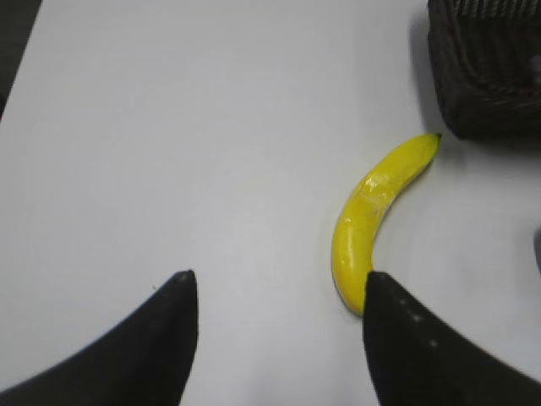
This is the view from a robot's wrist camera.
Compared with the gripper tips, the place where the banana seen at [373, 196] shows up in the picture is higher.
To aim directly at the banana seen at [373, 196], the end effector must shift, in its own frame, down.
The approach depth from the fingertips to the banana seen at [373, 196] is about 247 millimetres.
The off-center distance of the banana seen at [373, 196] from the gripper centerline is 86 millimetres to the right.
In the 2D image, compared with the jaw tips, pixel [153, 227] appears higher.
